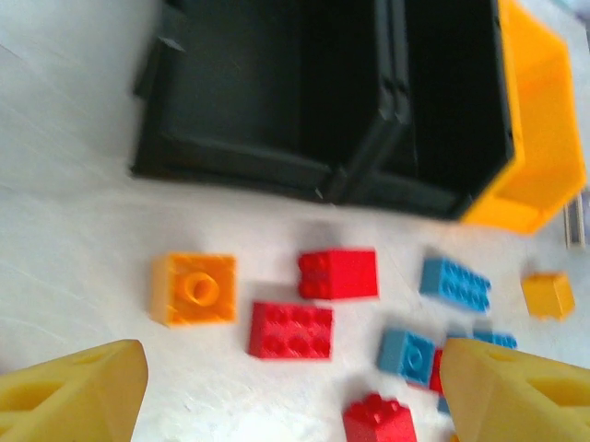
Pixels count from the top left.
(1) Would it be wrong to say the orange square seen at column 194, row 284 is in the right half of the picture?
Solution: yes
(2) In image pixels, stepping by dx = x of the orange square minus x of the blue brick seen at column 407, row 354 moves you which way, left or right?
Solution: left
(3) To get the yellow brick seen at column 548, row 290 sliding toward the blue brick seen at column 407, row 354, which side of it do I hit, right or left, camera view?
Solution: right
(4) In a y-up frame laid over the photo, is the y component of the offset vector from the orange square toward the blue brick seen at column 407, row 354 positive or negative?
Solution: negative
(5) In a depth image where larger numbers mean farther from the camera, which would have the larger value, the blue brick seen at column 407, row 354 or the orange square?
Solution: the blue brick
